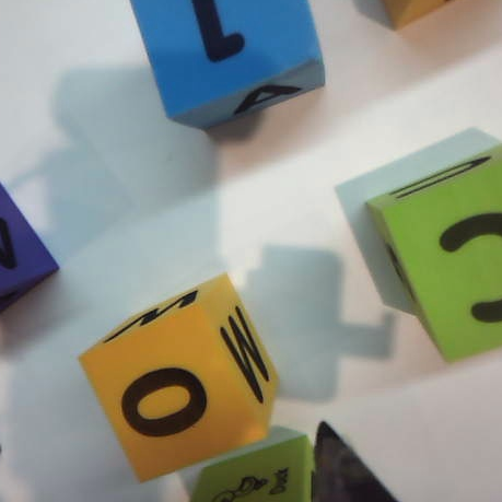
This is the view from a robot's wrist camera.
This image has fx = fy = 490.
> Which way, right or left in the camera's view, would the blue block at (232, 42) move if kicked on the side turned away from the green block at (460, 229)?
right
> Pushing the blue block at (232, 42) over toward the green block at (460, 229): right or left, camera view?
right
